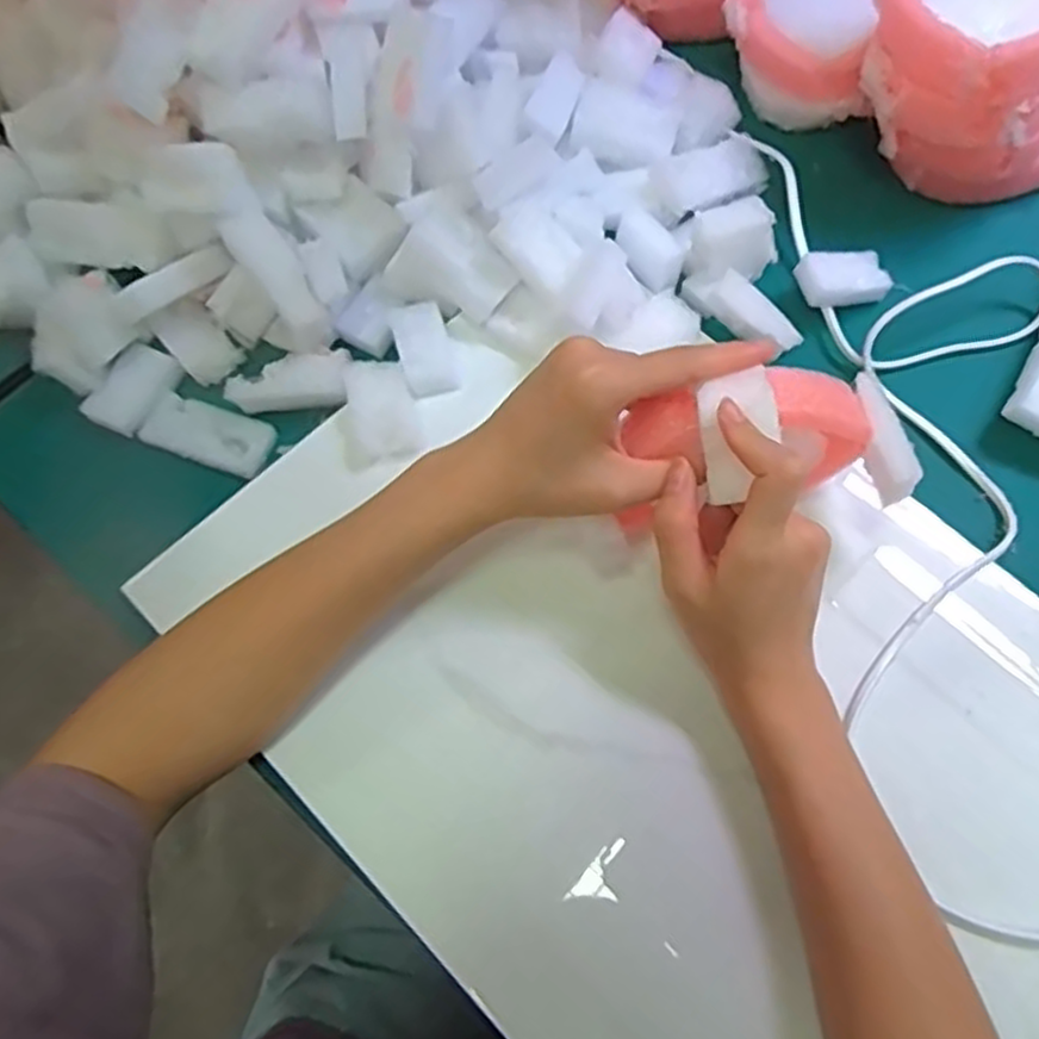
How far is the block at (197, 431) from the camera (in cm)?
42.7
